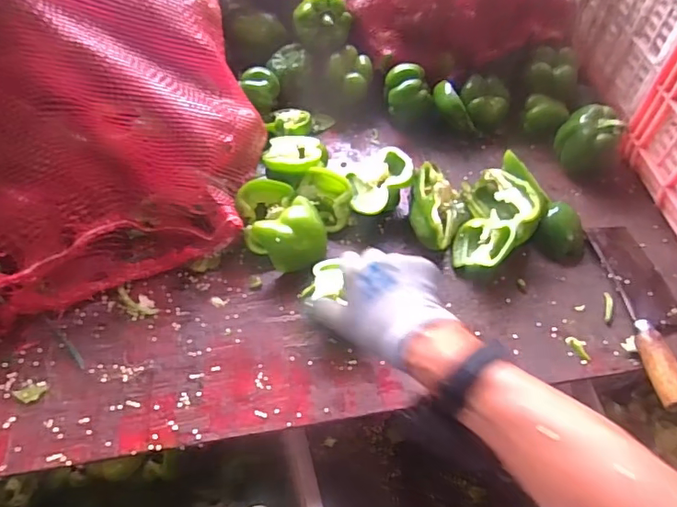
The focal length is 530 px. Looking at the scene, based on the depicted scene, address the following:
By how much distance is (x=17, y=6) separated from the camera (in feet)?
1.682

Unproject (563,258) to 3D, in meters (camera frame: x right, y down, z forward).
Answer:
(0.287, 0.006, 0.676)

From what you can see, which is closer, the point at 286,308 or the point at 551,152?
the point at 286,308

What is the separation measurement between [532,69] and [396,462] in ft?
2.134

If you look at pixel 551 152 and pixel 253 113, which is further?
pixel 551 152

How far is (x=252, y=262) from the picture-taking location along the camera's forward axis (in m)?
0.657

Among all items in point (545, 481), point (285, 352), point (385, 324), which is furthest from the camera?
point (285, 352)

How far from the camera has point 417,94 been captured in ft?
2.556

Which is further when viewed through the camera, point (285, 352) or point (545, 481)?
point (285, 352)

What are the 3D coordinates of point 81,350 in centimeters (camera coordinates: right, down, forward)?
(-27.1, 10.2, 55.8)

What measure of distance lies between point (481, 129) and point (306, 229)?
36.3 centimetres

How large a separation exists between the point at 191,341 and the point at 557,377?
0.406 meters

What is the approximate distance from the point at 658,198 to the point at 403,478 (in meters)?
0.559

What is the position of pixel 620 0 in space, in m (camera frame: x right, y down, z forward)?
(0.428, -0.384, 0.803)

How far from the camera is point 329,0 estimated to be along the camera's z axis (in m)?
0.775

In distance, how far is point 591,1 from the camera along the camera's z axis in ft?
2.905

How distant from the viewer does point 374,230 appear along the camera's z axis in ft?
2.273

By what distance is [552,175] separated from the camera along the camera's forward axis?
79.1 cm

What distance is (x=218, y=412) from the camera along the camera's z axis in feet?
1.741

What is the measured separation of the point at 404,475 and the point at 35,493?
53.7cm

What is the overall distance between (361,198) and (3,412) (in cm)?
45.2

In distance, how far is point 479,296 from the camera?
64.2 centimetres

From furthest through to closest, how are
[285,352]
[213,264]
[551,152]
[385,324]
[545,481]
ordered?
[551,152], [213,264], [285,352], [385,324], [545,481]
